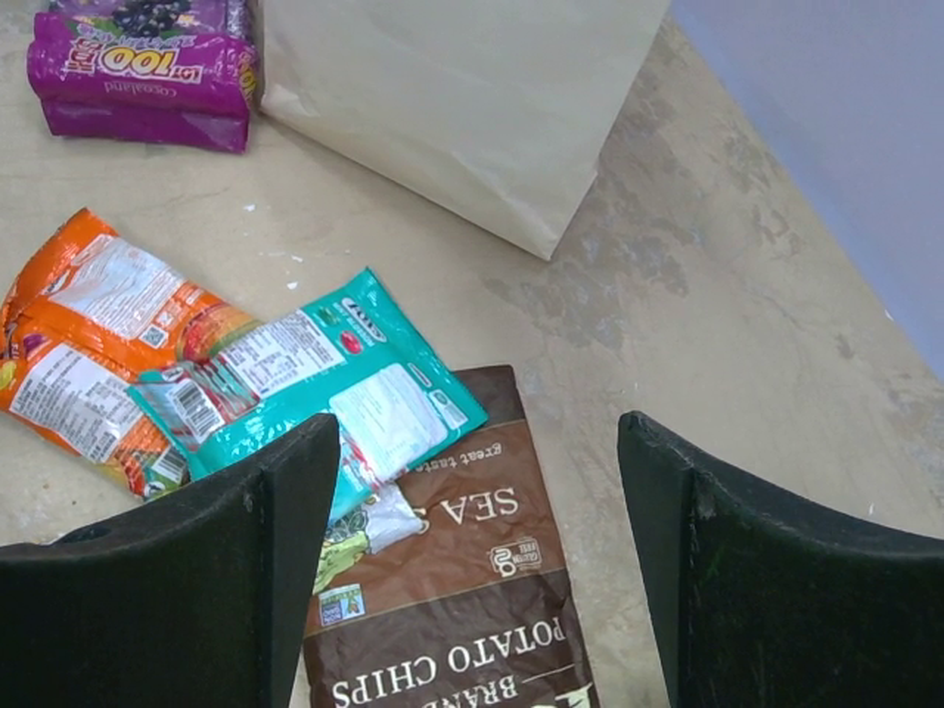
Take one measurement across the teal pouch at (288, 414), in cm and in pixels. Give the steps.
True span ≈ 16.7 cm
Edge pixels: (191, 479), (415, 330)
Span in the image = √((415 − 191)² + (479 − 330)²) = 269 px
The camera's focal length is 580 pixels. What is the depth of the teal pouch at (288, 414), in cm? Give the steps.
Distance = focal length × true span ÷ span in the image = 580 × 16.7 ÷ 269 = 36.0 cm
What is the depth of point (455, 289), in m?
0.44
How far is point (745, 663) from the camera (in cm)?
7.9
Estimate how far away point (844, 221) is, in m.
0.54
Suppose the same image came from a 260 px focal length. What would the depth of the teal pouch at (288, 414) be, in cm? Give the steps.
Distance = focal length × true span ÷ span in the image = 260 × 16.7 ÷ 269 = 16.1 cm
